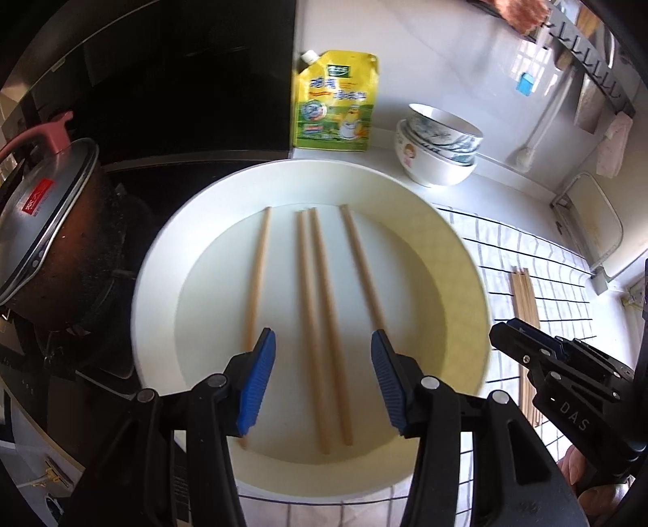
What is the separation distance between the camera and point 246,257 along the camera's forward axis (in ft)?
0.768

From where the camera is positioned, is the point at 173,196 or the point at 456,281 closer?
the point at 456,281

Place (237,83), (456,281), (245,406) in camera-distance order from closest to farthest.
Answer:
(245,406) → (456,281) → (237,83)

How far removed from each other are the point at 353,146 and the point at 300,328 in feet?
1.036

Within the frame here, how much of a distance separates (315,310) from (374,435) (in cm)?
12.0

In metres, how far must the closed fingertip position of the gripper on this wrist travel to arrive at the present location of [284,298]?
0.095

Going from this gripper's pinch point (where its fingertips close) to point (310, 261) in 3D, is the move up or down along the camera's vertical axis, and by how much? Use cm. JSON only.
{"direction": "up", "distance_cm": 4.4}

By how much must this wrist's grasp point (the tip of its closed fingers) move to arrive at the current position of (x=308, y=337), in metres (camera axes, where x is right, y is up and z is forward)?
(-0.013, -0.020, 0.072)

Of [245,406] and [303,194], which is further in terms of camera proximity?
[303,194]

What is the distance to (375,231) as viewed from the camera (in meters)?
0.266

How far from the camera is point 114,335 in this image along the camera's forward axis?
0.595 feet

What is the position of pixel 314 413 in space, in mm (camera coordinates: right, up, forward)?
(-7, -111, 173)

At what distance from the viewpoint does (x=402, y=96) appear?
317mm

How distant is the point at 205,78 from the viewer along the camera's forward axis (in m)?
0.229

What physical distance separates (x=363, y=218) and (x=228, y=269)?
155 millimetres

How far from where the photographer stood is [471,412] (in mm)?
63

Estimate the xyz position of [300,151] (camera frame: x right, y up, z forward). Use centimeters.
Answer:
(-3.7, 19.7, 37.2)

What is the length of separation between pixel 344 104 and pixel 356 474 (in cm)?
44.6

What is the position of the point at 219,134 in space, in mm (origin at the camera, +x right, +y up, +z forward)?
(-159, 210, 315)

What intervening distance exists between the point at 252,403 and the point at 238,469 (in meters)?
0.092

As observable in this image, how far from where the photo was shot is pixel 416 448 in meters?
0.135

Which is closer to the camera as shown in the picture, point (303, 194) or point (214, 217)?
point (214, 217)

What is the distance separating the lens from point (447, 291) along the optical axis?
0.746 ft

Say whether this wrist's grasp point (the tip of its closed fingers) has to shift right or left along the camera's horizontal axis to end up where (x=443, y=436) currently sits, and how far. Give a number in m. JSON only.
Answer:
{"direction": "right", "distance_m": 0.033}

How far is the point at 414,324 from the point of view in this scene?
219 millimetres

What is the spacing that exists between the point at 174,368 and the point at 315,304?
136mm

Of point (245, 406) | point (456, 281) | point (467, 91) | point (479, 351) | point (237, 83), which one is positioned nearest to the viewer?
point (245, 406)
